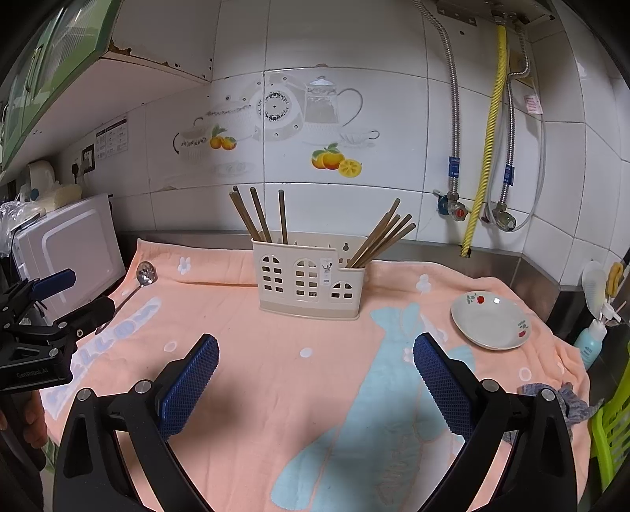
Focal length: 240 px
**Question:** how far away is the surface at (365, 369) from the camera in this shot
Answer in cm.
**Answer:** Around 33.2cm.

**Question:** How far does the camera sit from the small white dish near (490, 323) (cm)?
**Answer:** Around 38.8cm.

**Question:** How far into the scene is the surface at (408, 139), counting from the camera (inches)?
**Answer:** Around 15.8in.

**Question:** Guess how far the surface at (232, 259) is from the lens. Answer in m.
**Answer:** Around 0.513m.

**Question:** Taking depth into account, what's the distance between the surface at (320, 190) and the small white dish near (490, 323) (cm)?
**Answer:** Around 44.7cm.

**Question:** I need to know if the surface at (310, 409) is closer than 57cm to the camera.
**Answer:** Yes.

